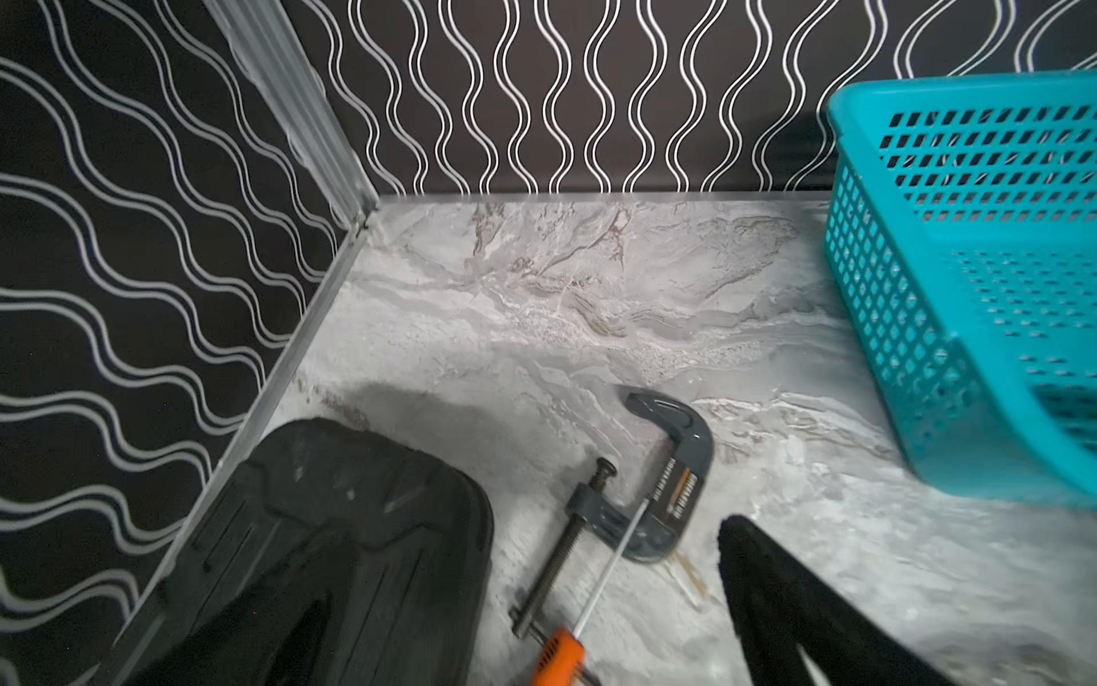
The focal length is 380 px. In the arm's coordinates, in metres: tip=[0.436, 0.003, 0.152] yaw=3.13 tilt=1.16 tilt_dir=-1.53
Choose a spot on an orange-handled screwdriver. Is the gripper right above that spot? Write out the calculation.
Orange-handled screwdriver: at (557, 653)
Spot straight below the gripper: (569, 606)
Error right in the picture ≈ -0.005 m
Error up in the picture ≈ -0.018 m
Picture right, in the arm's axes = (cos(yaw), sin(yaw)) = (cos(3.13), sin(3.13)) = (-1.000, 0.012)
Picture up, in the arm's axes = (-sin(yaw), cos(yaw)) = (-0.012, -1.000)
Move = error right · picture right + error up · picture up = -0.005 · (-1.000, 0.012) + (-0.018) · (-0.012, -1.000) = (0.005, 0.018) m
Target = tip + move = (0.436, 0.003) + (0.005, 0.018) = (0.441, 0.021) m
Distance to move = √(0.005² + 0.018²) = 0.019 m
Lined up (within 0.02 m)? 0.019 < 0.02, so yes
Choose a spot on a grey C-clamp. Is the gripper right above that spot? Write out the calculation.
Grey C-clamp: at (670, 475)
Spot straight below the gripper: (569, 606)
Error right in the picture ≈ 0.063 m
Error up in the picture ≈ 0.059 m
Picture right, in the arm's axes = (cos(yaw), sin(yaw)) = (cos(3.13), sin(3.13)) = (-1.000, 0.012)
Picture up, in the arm's axes = (-sin(yaw), cos(yaw)) = (-0.012, -1.000)
Move = error right · picture right + error up · picture up = 0.063 · (-1.000, 0.012) + 0.059 · (-0.012, -1.000) = (-0.064, -0.058) m
Target = tip + move = (0.436, 0.003) + (-0.064, -0.058) = (0.372, -0.055) m
Distance to move = √((-0.064)² + (-0.058)²) = 0.086 m
Lined up (within 0.02 m)? 0.086 ≥ 0.02, so no
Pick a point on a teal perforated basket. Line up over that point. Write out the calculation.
Teal perforated basket: at (890, 309)
Spot straight below the gripper: (569, 606)
Error right in the picture ≈ 0.196 m
Error up in the picture ≈ 0.127 m
Picture right, in the arm's axes = (cos(yaw), sin(yaw)) = (cos(3.13), sin(3.13)) = (-1.000, 0.012)
Picture up, in the arm's axes = (-sin(yaw), cos(yaw)) = (-0.012, -1.000)
Move = error right · picture right + error up · picture up = 0.196 · (-1.000, 0.012) + 0.127 · (-0.012, -1.000) = (-0.198, -0.125) m
Target = tip + move = (0.436, 0.003) + (-0.198, -0.125) = (0.238, -0.122) m
Distance to move = √((-0.198)² + (-0.125)²) = 0.234 m
Already lined up (within 0.02 m)? 0.234 ≥ 0.02, so no
